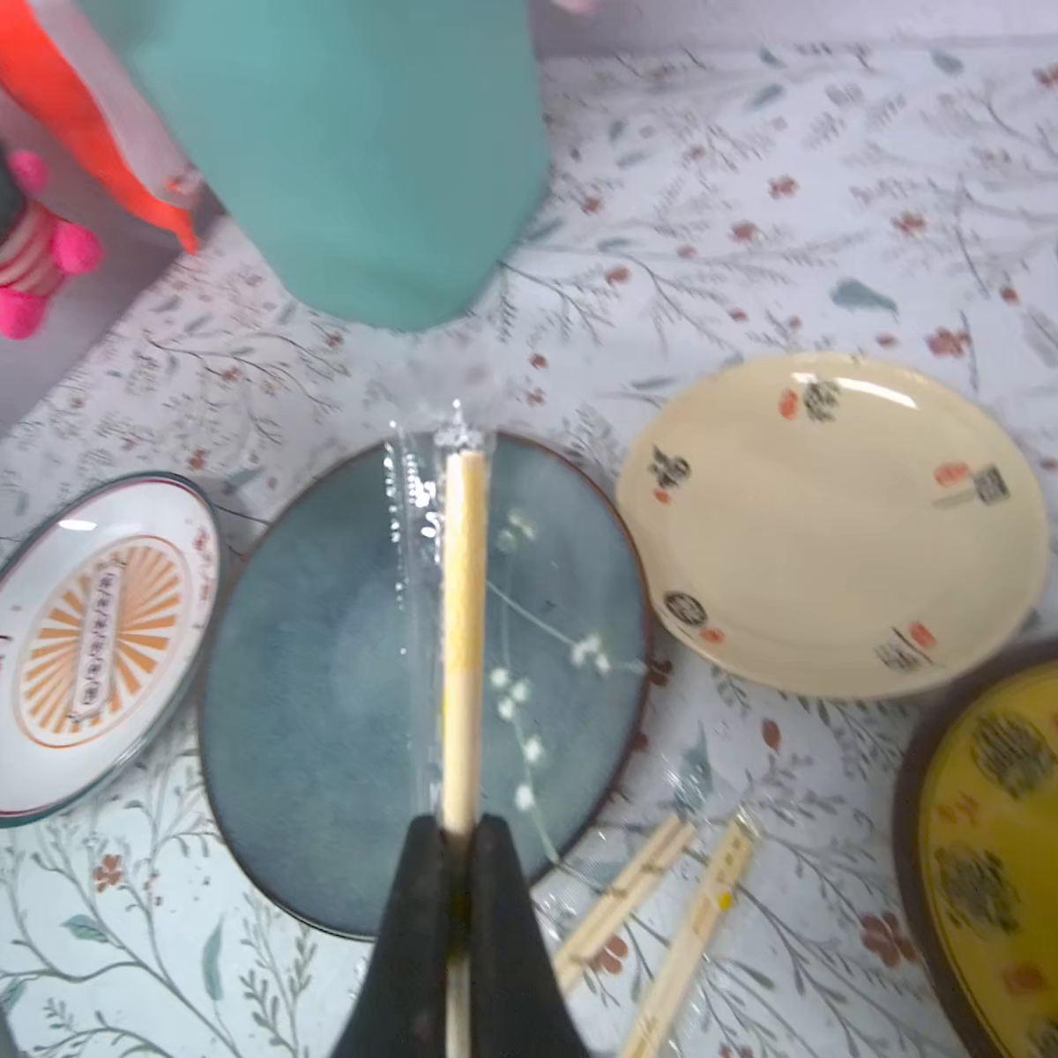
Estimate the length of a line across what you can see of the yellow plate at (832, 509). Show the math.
Real size ≈ 15.1 cm
Edges: (778, 357), (900, 694)
Size in pixels = √((900 − 778)² + (694 − 357)²) = 358 px
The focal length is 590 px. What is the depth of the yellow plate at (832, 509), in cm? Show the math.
Depth = focal length × real size ÷ size in pixels = 590 × 15.1 ÷ 358 = 24.9 cm
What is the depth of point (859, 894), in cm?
19.3
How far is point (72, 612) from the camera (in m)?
0.377
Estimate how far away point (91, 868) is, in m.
0.292
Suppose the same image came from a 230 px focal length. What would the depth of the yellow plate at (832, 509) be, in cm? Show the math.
Depth = focal length × real size ÷ size in pixels = 230 × 15.1 ÷ 358 = 9.7 cm
